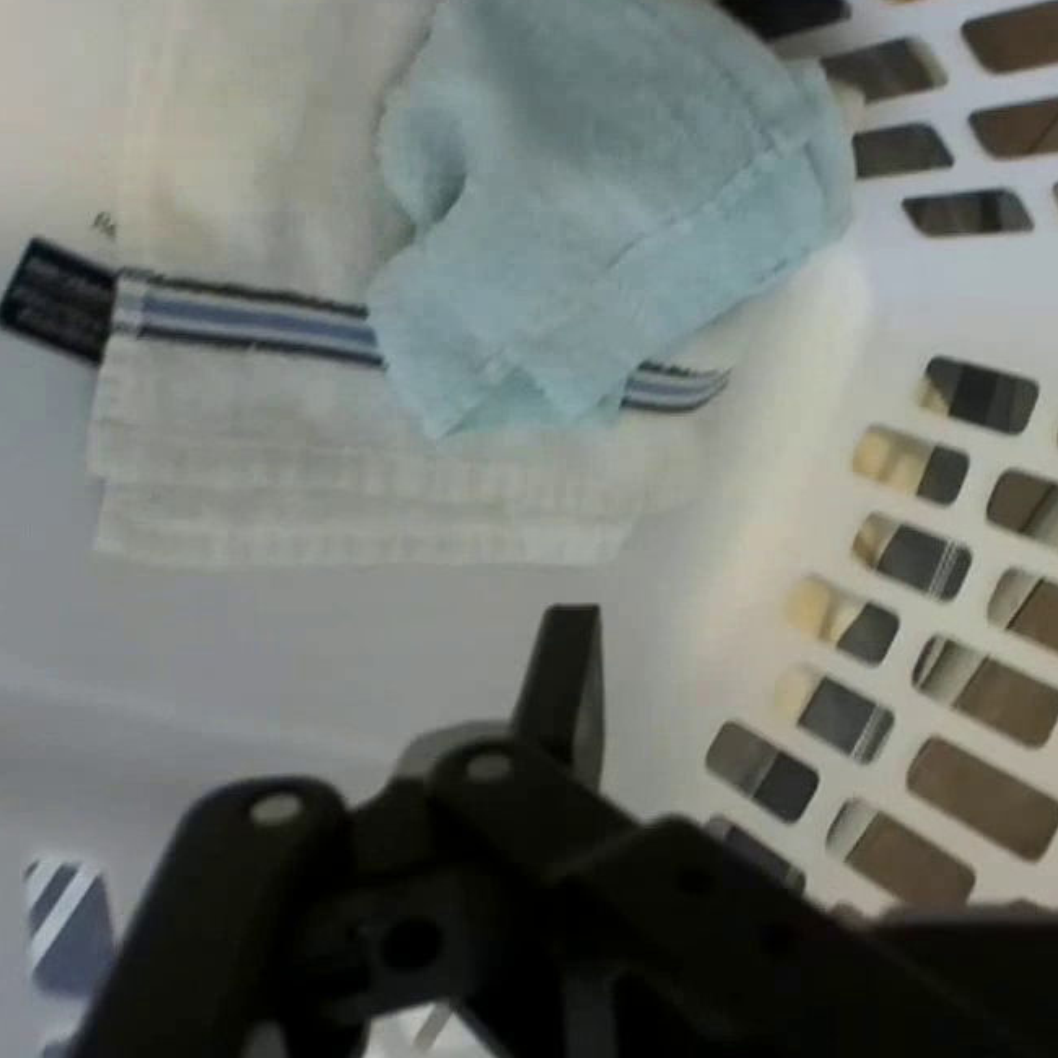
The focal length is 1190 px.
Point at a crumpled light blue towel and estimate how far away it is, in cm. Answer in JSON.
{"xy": [617, 174], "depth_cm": 32.9}
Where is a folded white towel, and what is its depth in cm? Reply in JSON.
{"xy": [243, 420], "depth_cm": 34.5}
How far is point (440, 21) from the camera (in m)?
0.34
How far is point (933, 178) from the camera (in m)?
0.41
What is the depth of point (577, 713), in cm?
12.7
